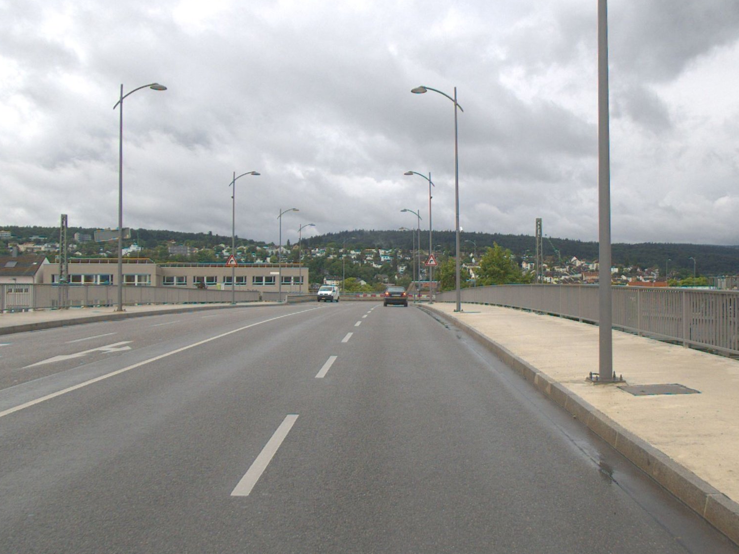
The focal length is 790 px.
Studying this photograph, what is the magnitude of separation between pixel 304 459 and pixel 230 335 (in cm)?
1205

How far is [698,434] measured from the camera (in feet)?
23.2

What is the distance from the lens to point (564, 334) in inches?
683

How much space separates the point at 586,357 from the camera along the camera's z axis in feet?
42.2

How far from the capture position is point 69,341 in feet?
56.9

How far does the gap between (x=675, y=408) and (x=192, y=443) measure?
16.2 ft

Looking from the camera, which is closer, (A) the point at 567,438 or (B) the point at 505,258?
(A) the point at 567,438

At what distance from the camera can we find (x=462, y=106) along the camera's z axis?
31496 millimetres

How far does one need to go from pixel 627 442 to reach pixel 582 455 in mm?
419

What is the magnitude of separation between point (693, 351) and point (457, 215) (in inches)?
730

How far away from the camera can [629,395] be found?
30.4ft

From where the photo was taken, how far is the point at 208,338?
693 inches

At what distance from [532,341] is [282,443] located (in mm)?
9293

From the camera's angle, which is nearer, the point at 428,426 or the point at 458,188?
the point at 428,426

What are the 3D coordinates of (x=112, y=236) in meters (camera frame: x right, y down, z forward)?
(-10.21, -1.53, 32.17)

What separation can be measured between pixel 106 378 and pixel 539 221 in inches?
2457

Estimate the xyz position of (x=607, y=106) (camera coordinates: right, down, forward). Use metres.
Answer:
(2.95, -2.01, 9.66)

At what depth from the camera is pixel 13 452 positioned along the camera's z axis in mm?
7216

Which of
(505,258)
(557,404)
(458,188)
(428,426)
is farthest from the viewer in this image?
(505,258)

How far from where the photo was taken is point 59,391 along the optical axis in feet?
34.4

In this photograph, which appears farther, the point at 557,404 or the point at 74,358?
the point at 74,358

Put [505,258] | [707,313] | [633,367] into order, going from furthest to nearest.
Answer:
[505,258] → [707,313] → [633,367]

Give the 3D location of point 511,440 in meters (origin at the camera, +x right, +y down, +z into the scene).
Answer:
(1.41, 1.55, 7.83)
